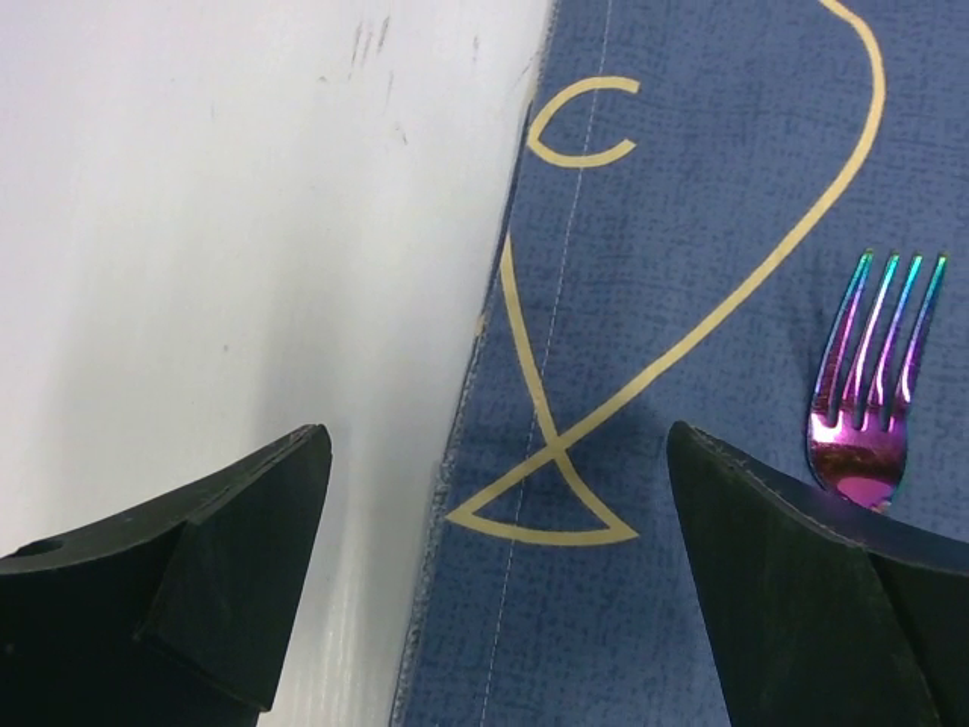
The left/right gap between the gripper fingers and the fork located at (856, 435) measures 96 mm right.
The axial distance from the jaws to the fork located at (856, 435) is 6 mm.
